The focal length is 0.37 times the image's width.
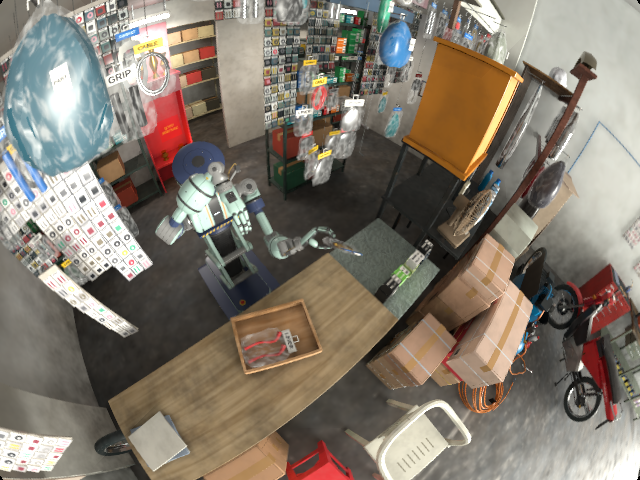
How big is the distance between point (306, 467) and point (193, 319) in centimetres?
152.0

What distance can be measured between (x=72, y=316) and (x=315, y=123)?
3.48 metres

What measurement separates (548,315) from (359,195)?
294.0 cm

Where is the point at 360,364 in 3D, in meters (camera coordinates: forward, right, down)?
(1.730, 0.325, 1.001)

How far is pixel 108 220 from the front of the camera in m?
0.74

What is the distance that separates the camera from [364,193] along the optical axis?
297.1cm

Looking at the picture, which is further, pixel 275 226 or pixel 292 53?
pixel 275 226

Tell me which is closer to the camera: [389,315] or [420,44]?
[389,315]

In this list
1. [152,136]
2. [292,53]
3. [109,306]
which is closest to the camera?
[292,53]

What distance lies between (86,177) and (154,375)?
91.8 centimetres

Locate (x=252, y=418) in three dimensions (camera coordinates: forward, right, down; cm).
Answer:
(79.4, -28.7, 75.9)

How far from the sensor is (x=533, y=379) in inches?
61.36

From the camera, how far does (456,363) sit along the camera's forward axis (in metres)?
1.19

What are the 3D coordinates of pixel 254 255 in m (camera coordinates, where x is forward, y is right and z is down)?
(2.105, -0.591, 0.140)

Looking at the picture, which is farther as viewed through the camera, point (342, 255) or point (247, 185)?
point (342, 255)

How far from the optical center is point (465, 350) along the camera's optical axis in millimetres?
1149

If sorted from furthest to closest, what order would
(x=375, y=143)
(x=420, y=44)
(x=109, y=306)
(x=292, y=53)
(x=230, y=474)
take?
(x=375, y=143) → (x=420, y=44) → (x=109, y=306) → (x=292, y=53) → (x=230, y=474)

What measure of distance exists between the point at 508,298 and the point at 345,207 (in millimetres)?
1983

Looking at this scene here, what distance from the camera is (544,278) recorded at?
1588mm

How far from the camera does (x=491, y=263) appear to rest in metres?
1.20

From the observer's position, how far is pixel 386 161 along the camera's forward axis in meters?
3.51

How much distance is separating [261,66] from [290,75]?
6.014ft

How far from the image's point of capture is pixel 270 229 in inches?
53.82
